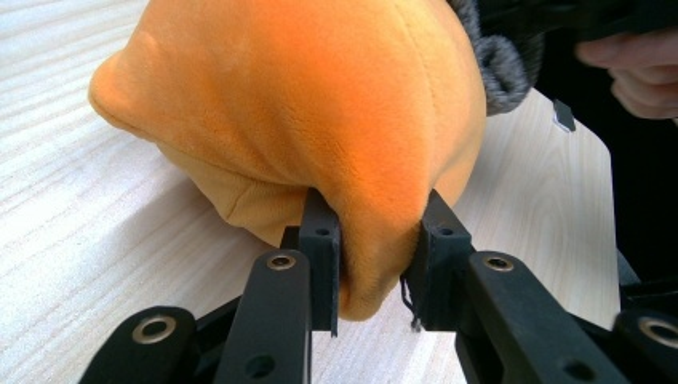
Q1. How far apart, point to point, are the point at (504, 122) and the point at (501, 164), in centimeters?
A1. 6.2 cm

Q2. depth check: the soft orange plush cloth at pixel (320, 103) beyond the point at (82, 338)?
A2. No

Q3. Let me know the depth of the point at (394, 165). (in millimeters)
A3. 77 mm

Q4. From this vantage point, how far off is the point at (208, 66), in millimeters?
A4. 81 mm

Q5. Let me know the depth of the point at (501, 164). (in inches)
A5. 10.5 in

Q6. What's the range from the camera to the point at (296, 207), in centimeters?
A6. 10.4 cm

